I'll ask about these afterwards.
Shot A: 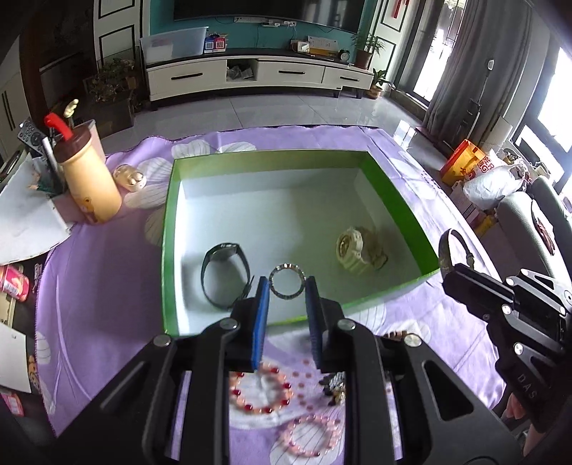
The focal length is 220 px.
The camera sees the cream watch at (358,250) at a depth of 238 mm.
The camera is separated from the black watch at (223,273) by 239 mm.
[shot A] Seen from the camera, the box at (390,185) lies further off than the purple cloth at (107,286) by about 73 mm.
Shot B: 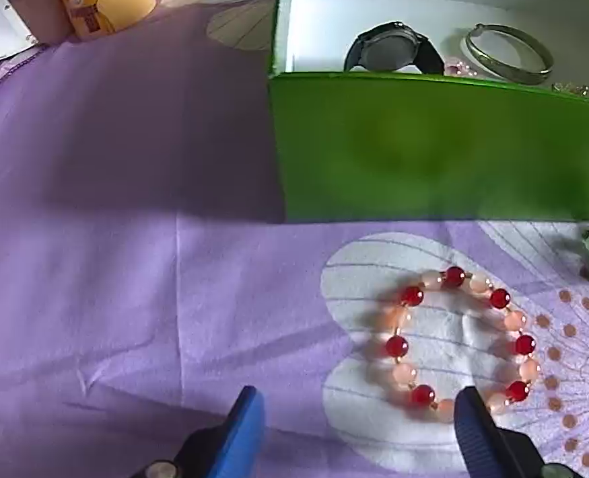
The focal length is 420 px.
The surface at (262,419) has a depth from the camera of 120 mm.
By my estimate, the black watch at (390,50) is 196 mm from the camera.
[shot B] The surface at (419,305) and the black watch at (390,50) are 134 mm apart.
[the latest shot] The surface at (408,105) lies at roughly 110 mm from the camera.
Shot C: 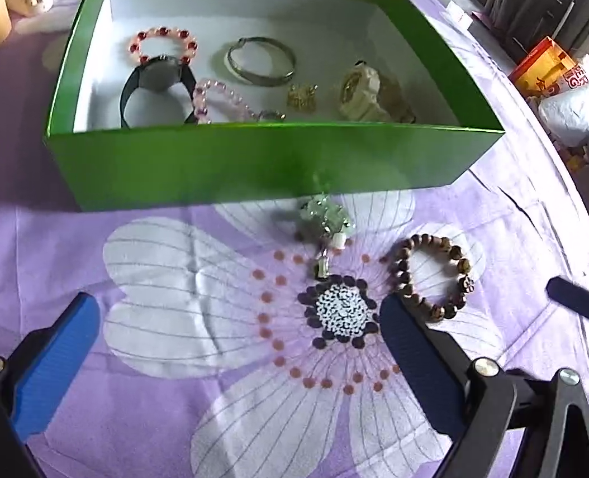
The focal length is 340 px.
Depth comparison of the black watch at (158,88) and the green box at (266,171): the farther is the black watch.
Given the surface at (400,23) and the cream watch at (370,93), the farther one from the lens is the surface at (400,23).
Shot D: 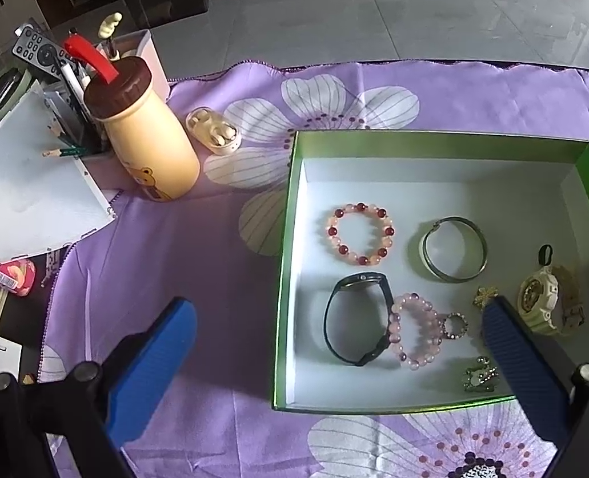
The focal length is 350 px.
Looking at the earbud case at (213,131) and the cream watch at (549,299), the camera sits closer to the cream watch.
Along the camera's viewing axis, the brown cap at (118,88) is 233 mm out.
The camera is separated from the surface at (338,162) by 301 mm.
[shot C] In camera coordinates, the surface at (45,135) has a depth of 109 mm.
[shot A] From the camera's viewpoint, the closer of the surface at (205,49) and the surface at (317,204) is the surface at (317,204).
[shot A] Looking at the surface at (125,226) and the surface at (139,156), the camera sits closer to the surface at (125,226).
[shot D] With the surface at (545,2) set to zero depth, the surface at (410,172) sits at -887 mm.
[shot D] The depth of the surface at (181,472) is 233 mm.
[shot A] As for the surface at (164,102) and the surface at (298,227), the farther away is the surface at (164,102).
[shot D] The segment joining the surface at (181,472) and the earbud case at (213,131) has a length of 335 mm.
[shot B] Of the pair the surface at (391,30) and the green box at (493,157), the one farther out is the surface at (391,30).
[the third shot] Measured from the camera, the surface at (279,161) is 175 mm away.
